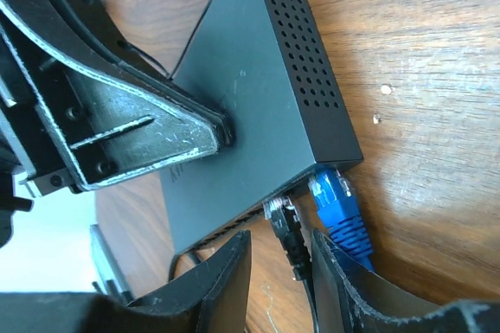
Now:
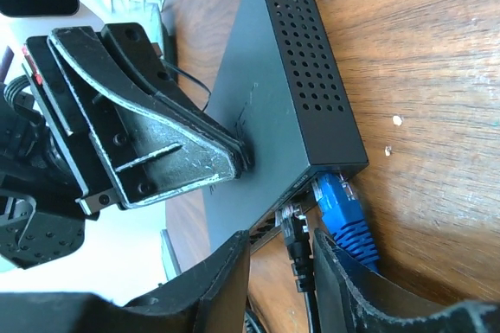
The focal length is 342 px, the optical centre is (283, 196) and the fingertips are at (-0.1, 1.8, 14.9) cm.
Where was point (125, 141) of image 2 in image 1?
[80, 115]
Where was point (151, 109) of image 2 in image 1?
[118, 78]
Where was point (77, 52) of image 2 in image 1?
[21, 8]
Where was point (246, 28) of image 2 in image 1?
[227, 12]
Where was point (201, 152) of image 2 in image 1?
[179, 125]
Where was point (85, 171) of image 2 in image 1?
[31, 149]
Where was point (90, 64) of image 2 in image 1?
[38, 24]
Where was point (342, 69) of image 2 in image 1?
[326, 43]
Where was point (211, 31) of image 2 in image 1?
[158, 5]
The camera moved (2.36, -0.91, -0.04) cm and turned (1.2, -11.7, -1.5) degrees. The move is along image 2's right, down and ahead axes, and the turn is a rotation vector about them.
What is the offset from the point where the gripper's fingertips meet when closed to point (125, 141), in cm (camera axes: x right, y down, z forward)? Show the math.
Same point in image 1: (80, 115)
Lens distortion: small
Without the rotation = (80, 115) rotated by (-1.2, 11.7, 1.5) degrees = (168, 126)
Shift in x = 168 - 125 = 43 px
Pixels from centre = 168 - 283 = -115 px
Depth = (focal length · move right - pixels from centre · move ahead) / shift = (342 · 2.36 - (-115) · (-0.04)) / 43 = (807.12 - 4.6) / 43 = 802.52 / 43 = 18.7 cm
Right of the camera ≈ -8.8 cm
Down from the camera ≈ -3.1 cm
From the fingertips = (right, down, depth) - fingertips = (-8.8, -3.1, 18.7) - (-0.1, 1.8, 14.9) = (-8.7, -4.9, 3.8) cm
Between the fingers? no
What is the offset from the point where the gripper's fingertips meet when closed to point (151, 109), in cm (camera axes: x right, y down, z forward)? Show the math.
Same point in image 1: (118, 78)
Lens distortion: small
Without the rotation = (118, 78) rotated by (-1.2, 11.7, 1.5) degrees = (201, 91)
Shift in x = 201 - 151 = 50 px
Pixels from centre = 201 - 283 = -82 px
Depth = (focal length · move right - pixels from centre · move ahead) / shift = (342 · 2.36 - (-82) · (-0.04)) / 50 = (807.12 - 3.28) / 50 = 803.84 / 50 = 16.1 cm
Right of the camera = (x - centre x) · depth / focal length = (151 - 283) · 16.1 / 342 = -6.2 cm
Down from the camera = (y - centre y) · depth / focal length = (109 - 196) · 16.1 / 342 = -4.1 cm
From the fingertips = (right, down, depth) - fingertips = (-6.2, -4.1, 16.1) - (-0.1, 1.8, 14.9) = (-6.1, -5.9, 1.2) cm
Between the fingers? no
